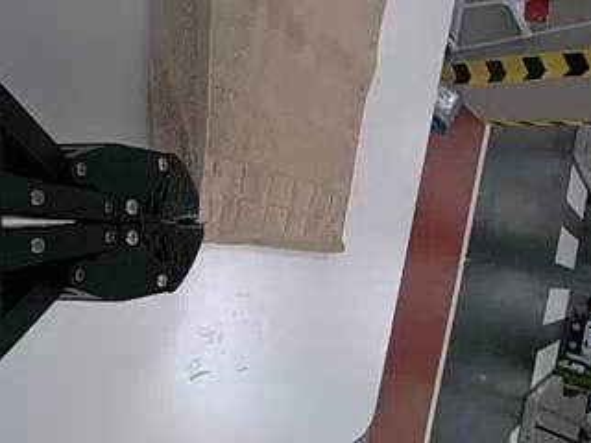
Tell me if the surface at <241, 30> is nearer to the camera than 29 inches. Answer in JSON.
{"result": true}
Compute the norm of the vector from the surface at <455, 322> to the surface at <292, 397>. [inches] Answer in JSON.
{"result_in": 113.2}
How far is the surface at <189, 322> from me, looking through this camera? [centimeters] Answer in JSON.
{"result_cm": 34.4}
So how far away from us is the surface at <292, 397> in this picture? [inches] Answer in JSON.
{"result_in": 17.7}
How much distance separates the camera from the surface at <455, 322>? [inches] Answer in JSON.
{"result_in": 117.3}
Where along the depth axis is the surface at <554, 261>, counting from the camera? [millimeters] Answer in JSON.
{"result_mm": 5659}
